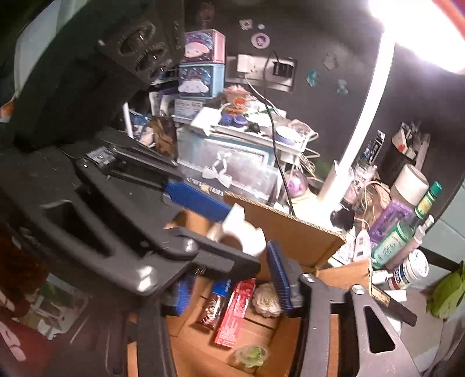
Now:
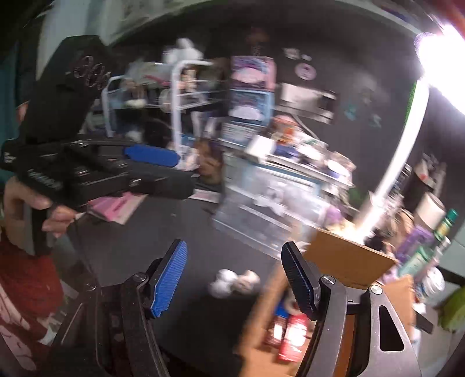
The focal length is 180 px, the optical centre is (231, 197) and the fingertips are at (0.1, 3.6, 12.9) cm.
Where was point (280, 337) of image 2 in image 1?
[215, 317]
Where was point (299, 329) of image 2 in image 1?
[238, 311]
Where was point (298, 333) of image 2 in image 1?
[237, 315]
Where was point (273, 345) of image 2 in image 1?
[208, 326]
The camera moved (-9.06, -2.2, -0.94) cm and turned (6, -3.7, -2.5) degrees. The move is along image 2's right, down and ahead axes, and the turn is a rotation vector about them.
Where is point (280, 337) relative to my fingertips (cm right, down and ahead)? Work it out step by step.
In image 1: (215, 317)
Lens distortion: too large to triangulate
Depth by eye: about 20.5 cm
Right of the camera: about 7.5 cm
Down from the camera: about 21.6 cm
Offset = (right, down, depth) - fingertips = (7.5, 21.6, 20.5) - (0.1, 3.6, 12.9) = (7.4, 18.0, 7.6) cm
Between the fingers? no
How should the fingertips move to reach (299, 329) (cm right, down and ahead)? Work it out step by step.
In image 1: (238, 311)
Lens distortion: too large to triangulate
Depth by eye: about 21.2 cm
Right of the camera: about 10.8 cm
Down from the camera: about 21.2 cm
Offset = (right, down, depth) - fingertips = (10.8, 21.2, 21.2) - (0.1, 3.6, 12.9) = (10.7, 17.6, 8.3) cm
Between the fingers? no
